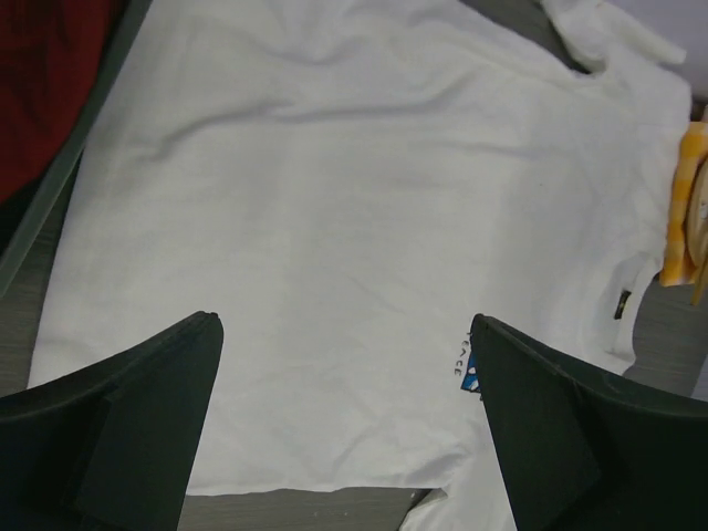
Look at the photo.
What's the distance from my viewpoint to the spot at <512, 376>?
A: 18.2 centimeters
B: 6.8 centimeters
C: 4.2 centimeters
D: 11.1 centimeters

D

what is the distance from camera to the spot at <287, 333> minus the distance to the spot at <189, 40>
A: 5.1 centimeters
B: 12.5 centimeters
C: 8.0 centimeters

C

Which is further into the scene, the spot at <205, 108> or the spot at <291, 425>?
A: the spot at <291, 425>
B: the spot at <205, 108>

A

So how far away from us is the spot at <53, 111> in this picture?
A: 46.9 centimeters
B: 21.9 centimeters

B

